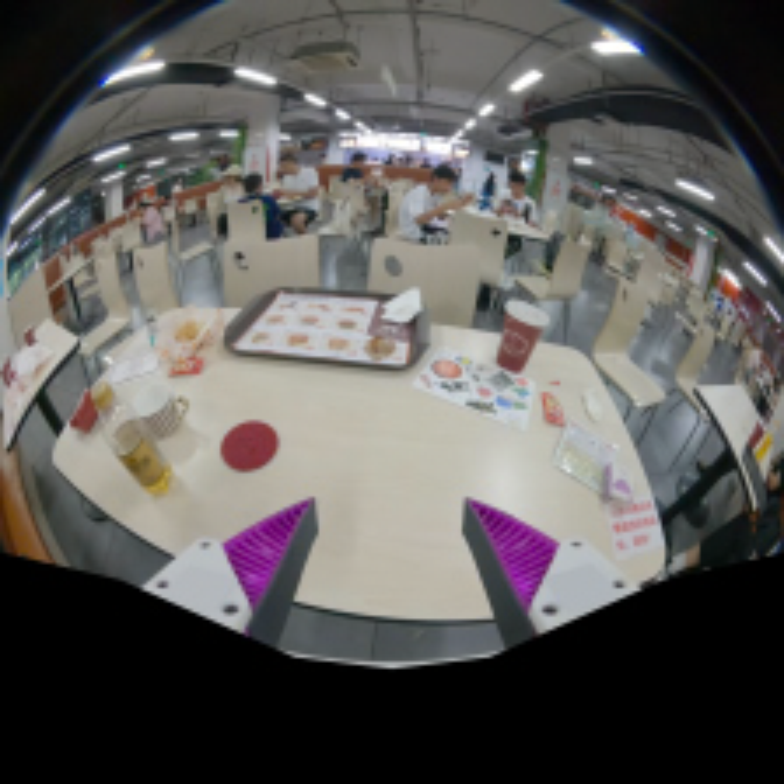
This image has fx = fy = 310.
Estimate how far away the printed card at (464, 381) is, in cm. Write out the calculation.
Physical span ≈ 20.8 cm
Edge pixels: (423, 367), (529, 405)
Span in pixels = √((529 − 423)² + (405 − 367)²) = 113 px
Distance = focal length × physical span / span in pixels = 310 × 20.8 / 113 = 57.1 cm
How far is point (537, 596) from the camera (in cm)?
6.4
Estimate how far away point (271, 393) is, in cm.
48.6
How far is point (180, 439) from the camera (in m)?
0.389
